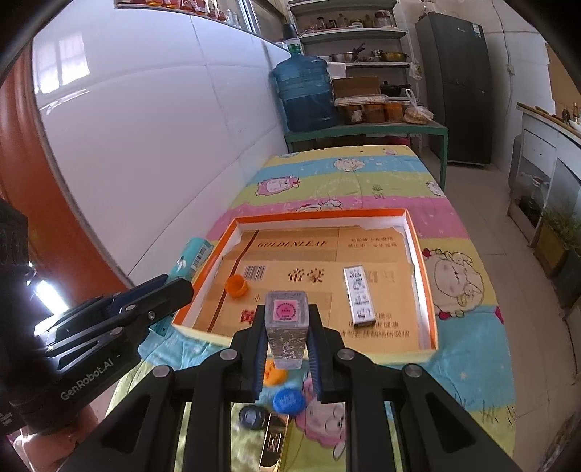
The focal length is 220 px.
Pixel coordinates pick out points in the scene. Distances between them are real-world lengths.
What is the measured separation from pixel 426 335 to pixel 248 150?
26.60 inches

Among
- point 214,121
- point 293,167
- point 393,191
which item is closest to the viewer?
point 393,191

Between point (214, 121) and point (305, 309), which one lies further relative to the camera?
point (214, 121)

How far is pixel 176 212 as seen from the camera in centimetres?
37.9

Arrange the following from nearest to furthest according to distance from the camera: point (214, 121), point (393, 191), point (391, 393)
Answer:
1. point (391, 393)
2. point (393, 191)
3. point (214, 121)

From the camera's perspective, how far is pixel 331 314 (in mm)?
248

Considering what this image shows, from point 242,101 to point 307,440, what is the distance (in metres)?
0.818

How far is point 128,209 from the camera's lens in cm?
27.5

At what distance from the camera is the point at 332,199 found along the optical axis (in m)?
0.434

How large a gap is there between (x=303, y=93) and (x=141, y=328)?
3.675ft

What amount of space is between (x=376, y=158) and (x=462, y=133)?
5.507ft

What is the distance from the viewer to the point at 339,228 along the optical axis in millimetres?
360

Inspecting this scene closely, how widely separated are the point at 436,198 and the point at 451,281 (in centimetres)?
22.1

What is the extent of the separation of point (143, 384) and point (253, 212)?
17.28 inches

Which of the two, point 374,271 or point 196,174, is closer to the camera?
point 374,271

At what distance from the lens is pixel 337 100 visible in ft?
2.902

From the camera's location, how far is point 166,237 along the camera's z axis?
1.167ft

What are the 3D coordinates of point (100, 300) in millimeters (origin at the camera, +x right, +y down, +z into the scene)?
(-142, 35, 121)

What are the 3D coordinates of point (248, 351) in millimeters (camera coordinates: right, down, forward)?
(-16, 39, 82)

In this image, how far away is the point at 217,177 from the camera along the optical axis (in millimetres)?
501

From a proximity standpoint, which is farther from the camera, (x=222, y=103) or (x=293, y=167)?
(x=293, y=167)

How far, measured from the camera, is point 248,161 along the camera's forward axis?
0.649 meters

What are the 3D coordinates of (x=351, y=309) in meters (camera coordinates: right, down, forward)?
(0.070, 0.062, 0.236)
